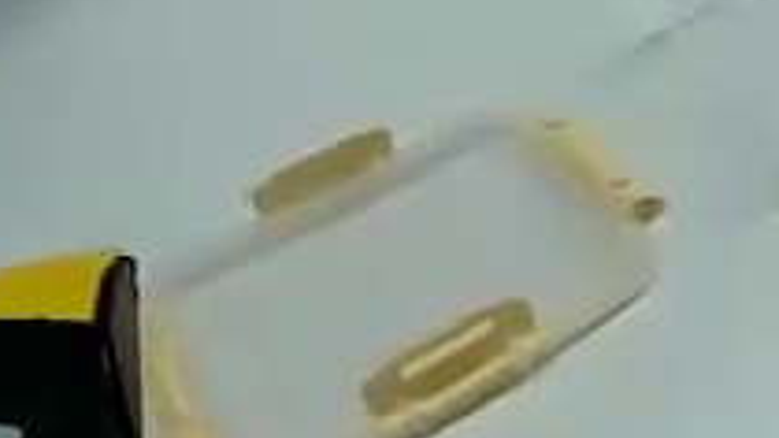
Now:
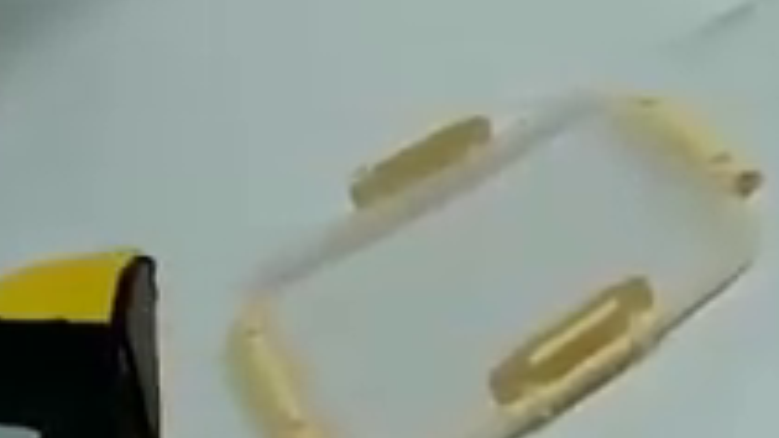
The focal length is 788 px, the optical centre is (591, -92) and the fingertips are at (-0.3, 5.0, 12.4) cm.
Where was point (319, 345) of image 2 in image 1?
[217, 348]
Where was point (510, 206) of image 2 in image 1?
[409, 221]
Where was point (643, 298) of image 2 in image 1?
[523, 321]
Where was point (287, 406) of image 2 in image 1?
[179, 405]
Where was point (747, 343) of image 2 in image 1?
[635, 370]
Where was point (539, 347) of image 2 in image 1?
[411, 362]
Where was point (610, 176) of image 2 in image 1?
[516, 197]
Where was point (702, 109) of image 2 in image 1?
[607, 134]
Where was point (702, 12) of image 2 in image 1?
[634, 31]
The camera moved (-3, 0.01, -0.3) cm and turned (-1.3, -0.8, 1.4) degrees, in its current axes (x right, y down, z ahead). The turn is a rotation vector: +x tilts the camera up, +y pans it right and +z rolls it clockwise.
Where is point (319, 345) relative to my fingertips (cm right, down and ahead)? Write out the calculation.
Match in image 1: (217, 348)
Lens distortion: too large to triangulate
Estimated depth: about 23.4 cm
Right of the camera: about -9.5 cm
Down from the camera: about 15.3 cm
Offset = (right, down, depth) - fingertips = (-9.5, 15.3, 23.4) - (-0.3, 5.0, 12.4) = (-9.2, 10.3, 11.0) cm
Between the fingers? no
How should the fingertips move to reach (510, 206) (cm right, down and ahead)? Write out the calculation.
Match in image 1: (409, 221)
Lens distortion: too large to triangulate
Estimated depth: about 28.7 cm
Right of the camera: about -3.1 cm
Down from the camera: about 11.4 cm
Offset = (right, down, depth) - fingertips = (-3.1, 11.4, 28.7) - (-0.3, 5.0, 12.4) = (-2.8, 6.4, 16.3) cm
Between the fingers? no
